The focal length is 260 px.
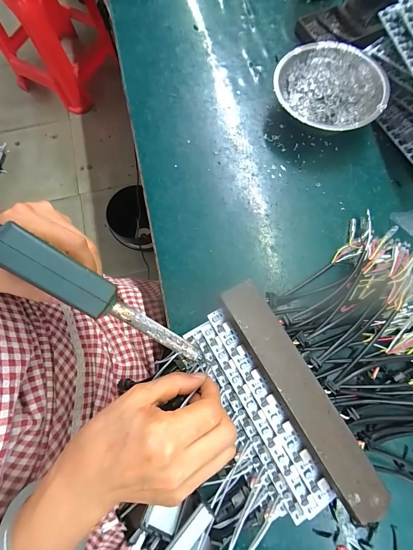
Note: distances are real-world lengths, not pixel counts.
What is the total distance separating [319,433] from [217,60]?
45.0 cm

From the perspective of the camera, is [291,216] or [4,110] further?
[4,110]

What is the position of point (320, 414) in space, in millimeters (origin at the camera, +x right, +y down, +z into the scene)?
(91, 112, 207)

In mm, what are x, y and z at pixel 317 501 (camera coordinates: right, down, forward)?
(90, 184, 209)

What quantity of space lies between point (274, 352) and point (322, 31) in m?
0.446

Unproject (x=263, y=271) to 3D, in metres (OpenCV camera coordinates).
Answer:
(0.064, -0.003, 0.287)

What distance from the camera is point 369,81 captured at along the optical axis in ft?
1.010

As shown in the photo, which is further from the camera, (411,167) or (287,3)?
(287,3)

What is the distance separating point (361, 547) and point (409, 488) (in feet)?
0.222

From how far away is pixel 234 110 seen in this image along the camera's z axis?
336mm

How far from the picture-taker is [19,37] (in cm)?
102.9

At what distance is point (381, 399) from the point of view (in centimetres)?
24.0

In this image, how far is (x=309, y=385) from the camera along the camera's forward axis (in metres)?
0.213

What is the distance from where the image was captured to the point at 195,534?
188 mm

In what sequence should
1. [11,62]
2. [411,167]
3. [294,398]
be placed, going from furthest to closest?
[11,62] > [411,167] > [294,398]

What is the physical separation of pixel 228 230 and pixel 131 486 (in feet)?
0.793

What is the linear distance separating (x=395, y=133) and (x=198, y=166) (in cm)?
24.1

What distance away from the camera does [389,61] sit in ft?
0.983

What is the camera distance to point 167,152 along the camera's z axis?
0.324 m

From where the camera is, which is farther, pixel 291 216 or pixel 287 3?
pixel 287 3

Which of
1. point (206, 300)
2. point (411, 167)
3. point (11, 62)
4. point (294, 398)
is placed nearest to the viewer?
point (294, 398)

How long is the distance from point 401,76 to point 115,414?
449 mm

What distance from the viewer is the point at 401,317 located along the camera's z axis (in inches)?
10.41
